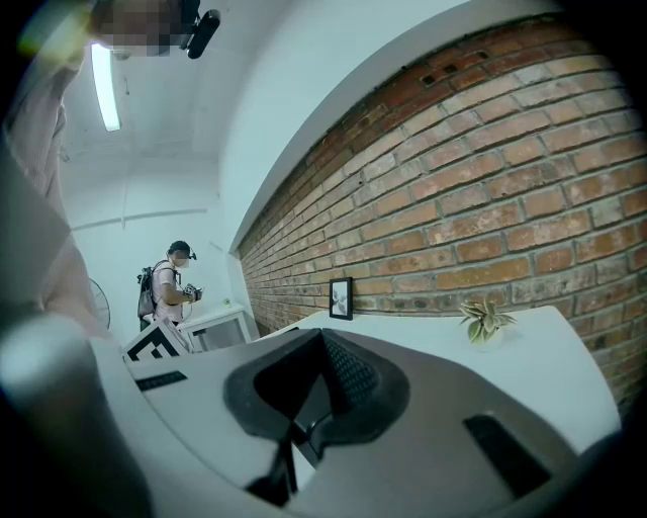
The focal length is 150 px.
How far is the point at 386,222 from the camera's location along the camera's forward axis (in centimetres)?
42.2

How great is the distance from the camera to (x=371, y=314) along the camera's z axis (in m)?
0.505

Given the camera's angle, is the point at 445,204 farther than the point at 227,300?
No

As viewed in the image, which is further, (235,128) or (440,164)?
(235,128)

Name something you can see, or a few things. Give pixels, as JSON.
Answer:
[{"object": "person", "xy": [171, 287]}]

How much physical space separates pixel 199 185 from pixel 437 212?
2804 mm

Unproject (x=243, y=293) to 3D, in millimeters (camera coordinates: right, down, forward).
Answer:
(-1105, 509, 1904)

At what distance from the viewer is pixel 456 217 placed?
0.283 metres

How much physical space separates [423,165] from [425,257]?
0.780 ft

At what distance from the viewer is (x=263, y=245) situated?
1180 mm

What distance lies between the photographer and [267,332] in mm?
1548

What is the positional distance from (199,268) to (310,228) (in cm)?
189.9

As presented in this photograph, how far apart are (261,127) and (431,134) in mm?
814

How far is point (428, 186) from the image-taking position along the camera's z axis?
319 mm

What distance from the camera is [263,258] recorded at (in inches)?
47.75

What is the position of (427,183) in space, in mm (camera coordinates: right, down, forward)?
(256, -182, 319)

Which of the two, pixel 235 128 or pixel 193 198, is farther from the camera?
pixel 193 198

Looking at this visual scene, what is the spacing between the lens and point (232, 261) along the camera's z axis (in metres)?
1.902
